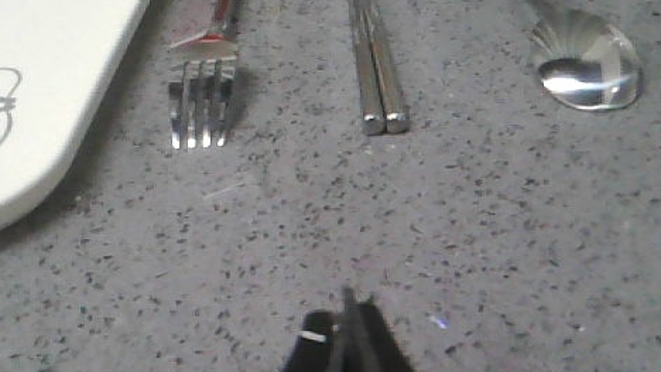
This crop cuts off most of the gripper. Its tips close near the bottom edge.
| forward distance from fingertips along the gripper's pointing direction to the fork at (208, 61) (mm) | 141 |
| the spoon at (564, 24) left/right of gripper | right |
| range to the tray at (14, 6) from gripper tips (mm) | 270 |
| the chopsticks at (369, 34) lateral offset relative to the gripper (mm) | 10 right |
| jaw alignment to the fork at (208, 61) (mm) | 47 left and 22 up |
| wrist cam up-down from the gripper axis to the chopsticks at (369, 34) (mm) | 25 up |
| tool tip to the spoon at (564, 24) along axis (mm) | 179 |
| vertical aim offset for the spoon at (564, 24), gripper frame (mm) | 29 up |
